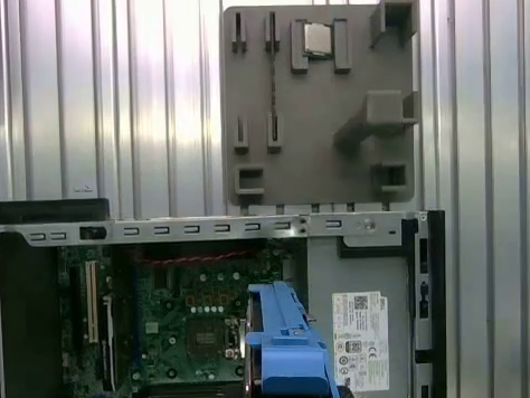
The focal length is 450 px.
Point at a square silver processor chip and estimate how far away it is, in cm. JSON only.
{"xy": [316, 34], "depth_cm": 47.5}
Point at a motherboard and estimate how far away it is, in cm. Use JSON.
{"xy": [152, 315], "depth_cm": 48.3}
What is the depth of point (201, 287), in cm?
48.3
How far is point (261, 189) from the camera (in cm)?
45.4
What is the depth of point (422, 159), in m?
0.496
